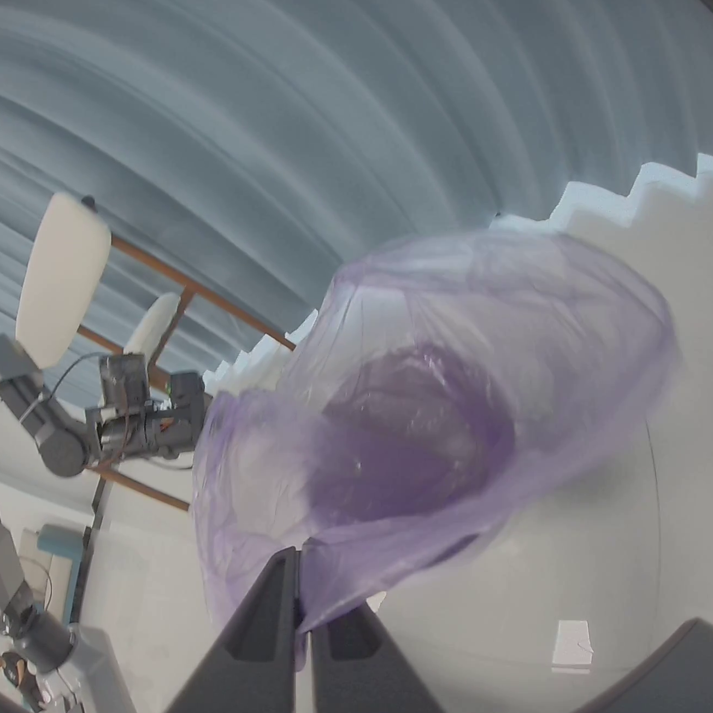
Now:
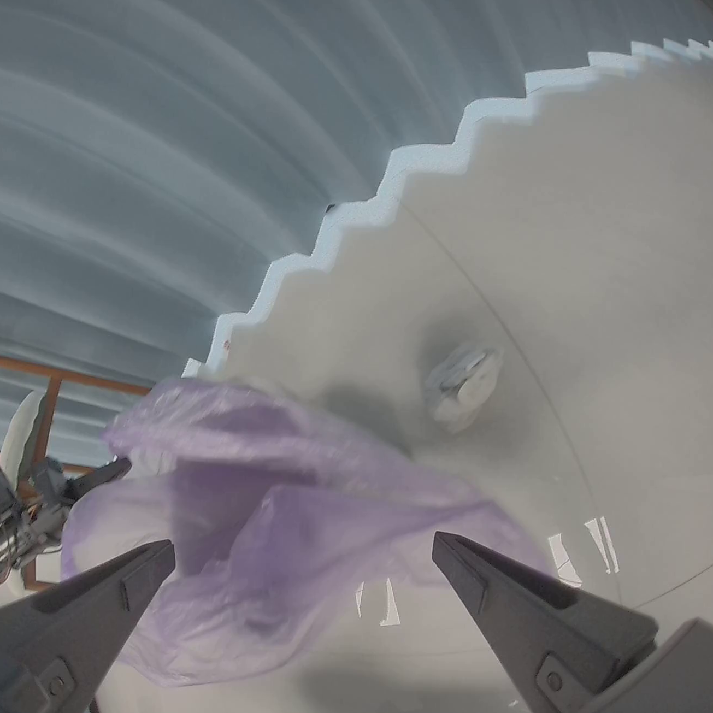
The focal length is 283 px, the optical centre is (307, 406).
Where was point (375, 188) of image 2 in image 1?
[548, 212]
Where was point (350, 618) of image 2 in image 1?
[407, 596]
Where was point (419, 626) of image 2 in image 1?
[472, 624]
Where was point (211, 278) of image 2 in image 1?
[370, 244]
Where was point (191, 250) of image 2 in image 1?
[361, 212]
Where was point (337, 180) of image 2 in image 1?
[519, 193]
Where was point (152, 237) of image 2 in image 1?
[330, 189]
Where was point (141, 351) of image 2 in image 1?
[273, 291]
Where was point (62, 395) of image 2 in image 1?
[187, 309]
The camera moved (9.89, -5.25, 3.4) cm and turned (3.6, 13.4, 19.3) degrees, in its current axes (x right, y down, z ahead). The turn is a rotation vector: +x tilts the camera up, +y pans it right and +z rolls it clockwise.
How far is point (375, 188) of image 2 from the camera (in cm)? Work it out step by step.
Match in image 1: (548, 212)
Lens distortion: too large to triangulate
Depth by eye ≈ 47.6 cm
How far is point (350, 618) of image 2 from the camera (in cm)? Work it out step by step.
Match in image 1: (407, 596)
Lens distortion: too large to triangulate
Depth by eye ≈ 37.1 cm
